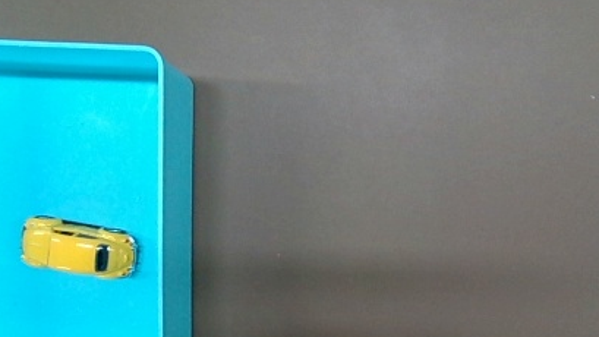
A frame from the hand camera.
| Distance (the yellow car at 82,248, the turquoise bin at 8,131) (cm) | 13.9 |
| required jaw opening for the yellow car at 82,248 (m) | 0.048 |
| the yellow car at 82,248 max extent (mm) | 101 |
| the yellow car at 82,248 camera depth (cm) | 51.3 |
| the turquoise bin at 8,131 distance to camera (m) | 0.534 |
